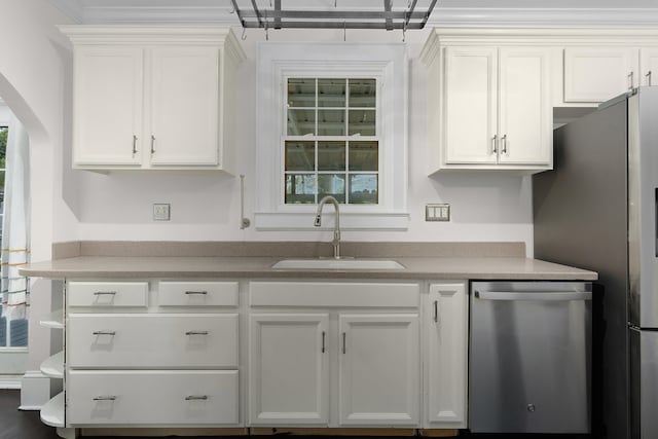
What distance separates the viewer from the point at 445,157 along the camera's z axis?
2389 mm

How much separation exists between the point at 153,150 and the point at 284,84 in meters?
1.00

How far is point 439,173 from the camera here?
2.66 metres

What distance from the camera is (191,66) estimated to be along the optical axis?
2361 millimetres

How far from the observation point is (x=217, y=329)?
2.04 m

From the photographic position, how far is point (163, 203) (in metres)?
2.77

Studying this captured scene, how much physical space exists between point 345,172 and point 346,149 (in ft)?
0.54

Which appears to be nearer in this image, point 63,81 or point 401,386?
point 401,386

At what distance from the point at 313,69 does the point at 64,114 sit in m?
1.69

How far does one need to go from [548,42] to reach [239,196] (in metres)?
2.21

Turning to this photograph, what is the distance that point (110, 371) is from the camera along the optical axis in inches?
80.4

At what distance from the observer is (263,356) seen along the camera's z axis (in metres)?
2.05

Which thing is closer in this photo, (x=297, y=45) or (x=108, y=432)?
(x=108, y=432)

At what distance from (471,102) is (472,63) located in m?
0.23

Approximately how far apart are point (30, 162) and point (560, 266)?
3.39 metres

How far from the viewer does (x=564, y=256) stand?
7.66ft

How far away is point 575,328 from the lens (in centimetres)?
199

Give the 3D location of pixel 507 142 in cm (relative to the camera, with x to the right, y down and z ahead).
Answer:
(108, -47, 237)

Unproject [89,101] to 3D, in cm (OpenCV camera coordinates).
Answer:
(-145, -72, 236)

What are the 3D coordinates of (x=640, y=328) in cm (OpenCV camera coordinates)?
(143, 50, 180)

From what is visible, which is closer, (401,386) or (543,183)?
(401,386)
